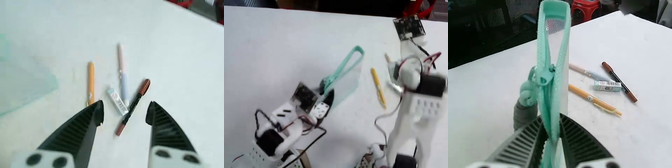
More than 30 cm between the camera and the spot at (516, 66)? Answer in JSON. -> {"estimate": true}
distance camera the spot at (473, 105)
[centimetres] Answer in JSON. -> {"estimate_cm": 35.1}
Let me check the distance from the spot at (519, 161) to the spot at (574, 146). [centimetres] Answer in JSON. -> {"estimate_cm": 3.1}
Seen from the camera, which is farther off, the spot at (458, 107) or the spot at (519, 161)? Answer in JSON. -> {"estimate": "spot at (458, 107)"}
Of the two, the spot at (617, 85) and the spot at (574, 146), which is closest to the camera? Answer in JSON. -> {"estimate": "spot at (574, 146)"}
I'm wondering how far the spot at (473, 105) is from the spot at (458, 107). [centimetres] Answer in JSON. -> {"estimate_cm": 3.2}
